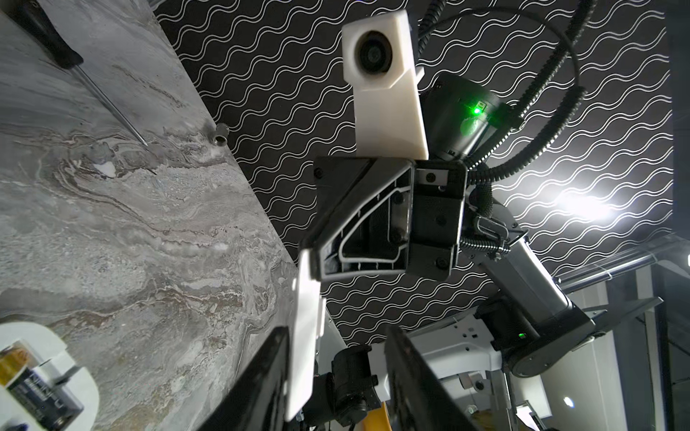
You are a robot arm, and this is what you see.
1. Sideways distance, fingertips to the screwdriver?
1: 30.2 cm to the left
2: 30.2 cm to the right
1
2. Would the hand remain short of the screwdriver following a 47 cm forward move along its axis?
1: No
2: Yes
1
